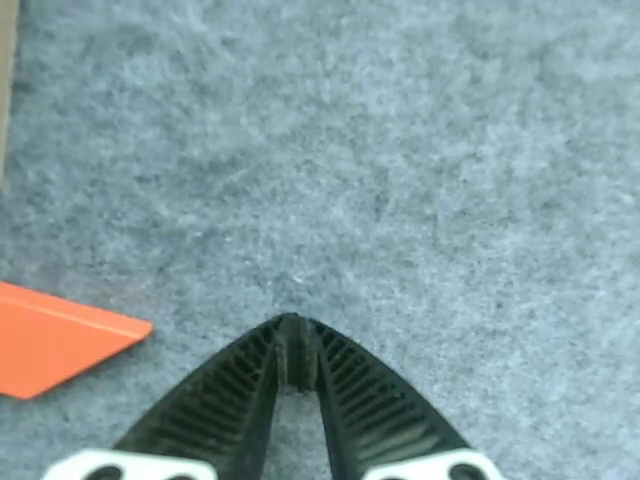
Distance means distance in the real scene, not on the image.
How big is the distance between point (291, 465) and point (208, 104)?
0.096 metres

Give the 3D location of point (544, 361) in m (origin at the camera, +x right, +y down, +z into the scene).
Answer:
(0.056, 0.032, 0.118)

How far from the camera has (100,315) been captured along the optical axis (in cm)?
11.1

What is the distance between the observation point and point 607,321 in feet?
0.381

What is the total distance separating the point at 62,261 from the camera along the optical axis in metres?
0.113

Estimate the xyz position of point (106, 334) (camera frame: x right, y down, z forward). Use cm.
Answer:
(-5.3, 2.2, 10.7)

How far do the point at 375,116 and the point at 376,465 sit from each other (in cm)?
7.4

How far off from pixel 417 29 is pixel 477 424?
0.332 feet

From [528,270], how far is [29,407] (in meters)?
0.136

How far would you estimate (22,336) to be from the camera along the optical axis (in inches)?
4.20

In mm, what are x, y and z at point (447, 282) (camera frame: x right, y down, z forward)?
(29, 11, 115)

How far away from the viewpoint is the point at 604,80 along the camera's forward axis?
0.105 metres

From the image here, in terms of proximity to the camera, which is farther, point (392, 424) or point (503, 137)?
point (503, 137)

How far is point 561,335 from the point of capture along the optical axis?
0.117 metres

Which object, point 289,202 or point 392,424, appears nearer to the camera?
point 392,424

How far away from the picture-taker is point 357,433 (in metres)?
0.081

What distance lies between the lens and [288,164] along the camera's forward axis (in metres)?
0.109

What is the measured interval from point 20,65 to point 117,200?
0.122 feet

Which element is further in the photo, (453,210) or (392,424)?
(453,210)

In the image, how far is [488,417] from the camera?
12.1 cm

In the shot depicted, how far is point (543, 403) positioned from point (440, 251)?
5.0cm
